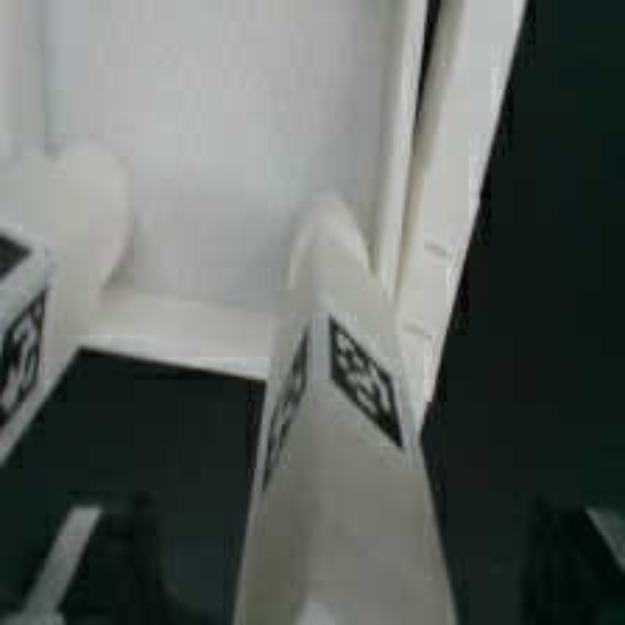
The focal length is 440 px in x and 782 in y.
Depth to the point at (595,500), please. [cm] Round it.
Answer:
23 centimeters
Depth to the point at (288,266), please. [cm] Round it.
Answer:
20 centimeters
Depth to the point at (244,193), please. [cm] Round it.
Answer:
19 centimeters
